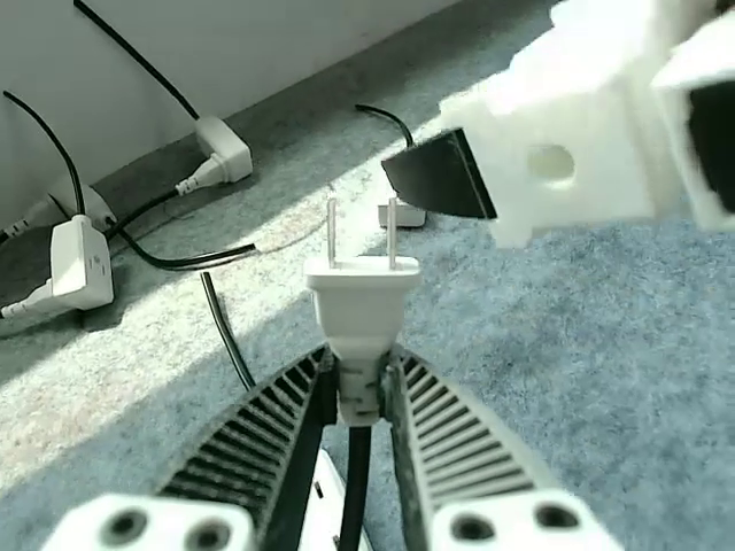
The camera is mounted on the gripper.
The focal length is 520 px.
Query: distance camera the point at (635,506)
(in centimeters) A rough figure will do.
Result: ~19 centimeters
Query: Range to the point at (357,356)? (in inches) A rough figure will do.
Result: ~5 inches
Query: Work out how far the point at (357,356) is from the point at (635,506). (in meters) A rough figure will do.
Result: ~0.14 meters
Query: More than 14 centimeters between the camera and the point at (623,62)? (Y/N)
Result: N
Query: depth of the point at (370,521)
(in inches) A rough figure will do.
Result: ~8 inches
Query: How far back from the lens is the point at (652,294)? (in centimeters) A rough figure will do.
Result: ~26 centimeters
